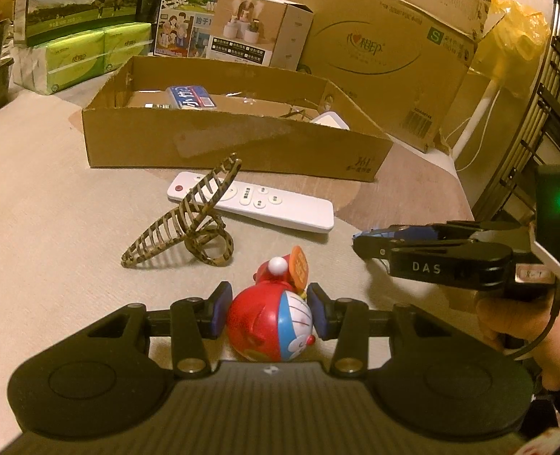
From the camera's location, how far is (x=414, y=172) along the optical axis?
41.0 centimetres

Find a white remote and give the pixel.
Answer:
(252, 206)

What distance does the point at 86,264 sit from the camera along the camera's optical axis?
0.15m

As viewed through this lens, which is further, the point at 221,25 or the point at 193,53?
the point at 193,53

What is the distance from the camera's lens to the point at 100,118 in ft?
0.59

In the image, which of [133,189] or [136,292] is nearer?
[136,292]

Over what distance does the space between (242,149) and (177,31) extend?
460mm

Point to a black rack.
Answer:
(530, 131)

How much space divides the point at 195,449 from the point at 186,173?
232mm

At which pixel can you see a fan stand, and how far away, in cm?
[479,118], 71.9 cm

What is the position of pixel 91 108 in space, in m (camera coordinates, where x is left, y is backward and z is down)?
(0.161, -0.172, -0.102)

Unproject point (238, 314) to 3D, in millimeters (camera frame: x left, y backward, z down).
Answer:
(19, -119, 40)

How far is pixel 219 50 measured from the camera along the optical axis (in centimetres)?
39.0

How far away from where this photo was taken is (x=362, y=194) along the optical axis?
1.028ft

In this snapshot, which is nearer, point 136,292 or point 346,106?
point 136,292

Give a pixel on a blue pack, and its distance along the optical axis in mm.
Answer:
(189, 97), 297 mm

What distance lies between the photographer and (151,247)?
182mm

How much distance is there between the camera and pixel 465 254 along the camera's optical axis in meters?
0.14

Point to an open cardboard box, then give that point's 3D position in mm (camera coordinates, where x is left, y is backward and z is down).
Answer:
[229, 133], at (46, -233, -86)

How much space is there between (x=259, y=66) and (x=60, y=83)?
0.36 metres

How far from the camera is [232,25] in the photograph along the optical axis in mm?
352

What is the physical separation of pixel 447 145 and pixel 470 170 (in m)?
0.37
